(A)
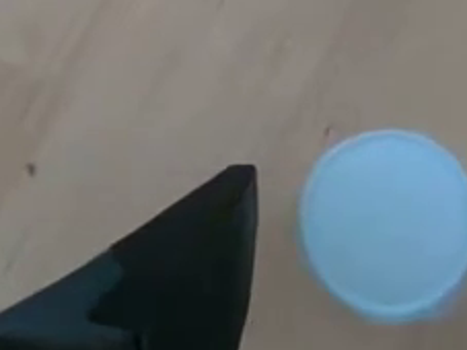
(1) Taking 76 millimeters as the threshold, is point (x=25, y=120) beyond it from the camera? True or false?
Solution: true
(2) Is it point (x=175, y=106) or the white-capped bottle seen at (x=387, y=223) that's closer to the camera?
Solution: the white-capped bottle seen at (x=387, y=223)
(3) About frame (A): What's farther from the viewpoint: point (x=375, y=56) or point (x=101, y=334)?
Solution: point (x=375, y=56)
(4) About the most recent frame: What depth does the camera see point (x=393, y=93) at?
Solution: 158 millimeters
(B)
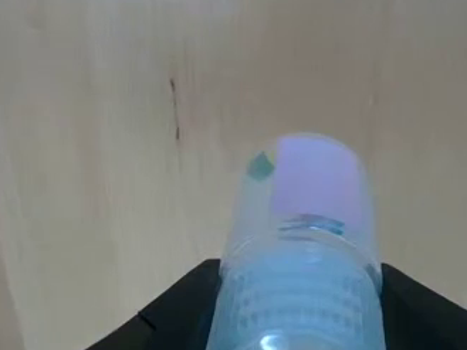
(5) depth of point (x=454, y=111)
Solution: 146 millimeters
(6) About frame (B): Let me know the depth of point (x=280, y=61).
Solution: 147 millimeters
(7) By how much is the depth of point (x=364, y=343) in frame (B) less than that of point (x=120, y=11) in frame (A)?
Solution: 90 millimeters
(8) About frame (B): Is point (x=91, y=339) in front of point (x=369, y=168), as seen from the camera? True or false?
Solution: false
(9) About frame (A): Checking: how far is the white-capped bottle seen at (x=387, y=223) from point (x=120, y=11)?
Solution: 97 millimeters
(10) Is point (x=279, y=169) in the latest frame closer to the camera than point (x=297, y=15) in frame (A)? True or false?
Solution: true
